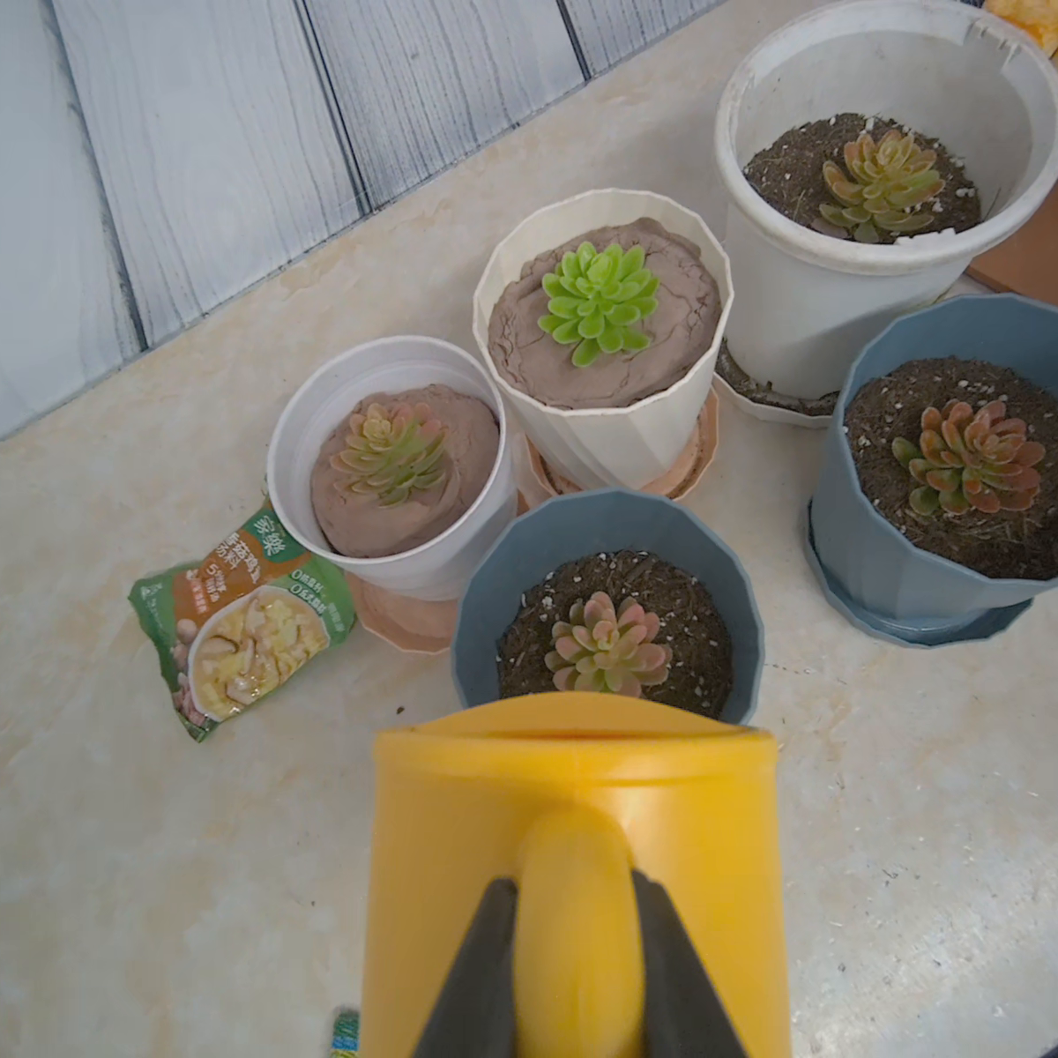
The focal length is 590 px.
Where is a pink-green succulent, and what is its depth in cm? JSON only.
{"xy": [606, 645], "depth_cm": 29.1}
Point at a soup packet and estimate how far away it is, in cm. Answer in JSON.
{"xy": [242, 615], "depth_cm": 41.1}
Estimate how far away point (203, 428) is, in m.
0.483
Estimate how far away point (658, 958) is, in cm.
6.4
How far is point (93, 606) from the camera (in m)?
0.450
